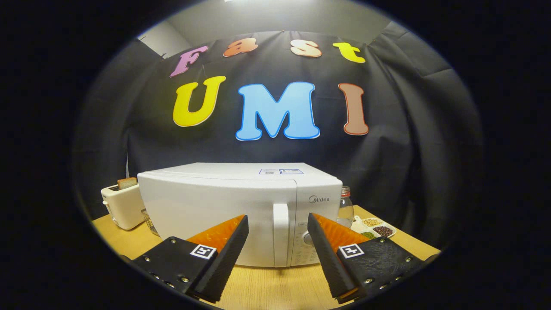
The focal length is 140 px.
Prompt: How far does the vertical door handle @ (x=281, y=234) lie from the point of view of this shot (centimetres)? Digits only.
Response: 17.5

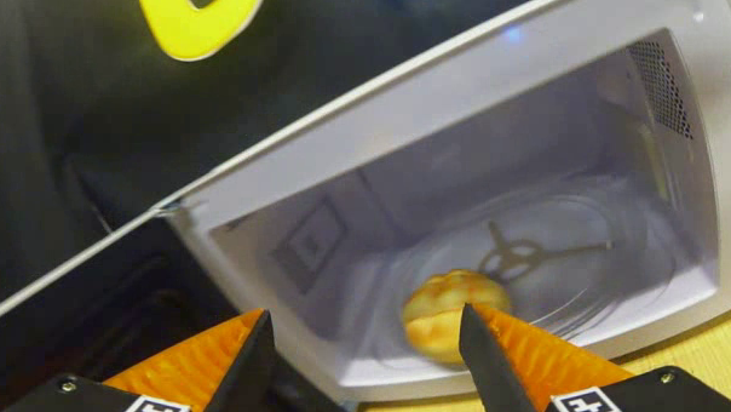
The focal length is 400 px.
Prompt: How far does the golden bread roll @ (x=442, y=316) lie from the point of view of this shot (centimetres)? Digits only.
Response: 22.4

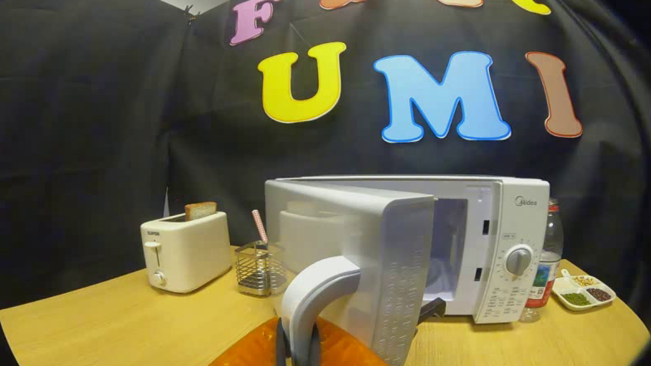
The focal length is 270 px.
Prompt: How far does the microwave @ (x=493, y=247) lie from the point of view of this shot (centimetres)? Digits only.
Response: 28.9

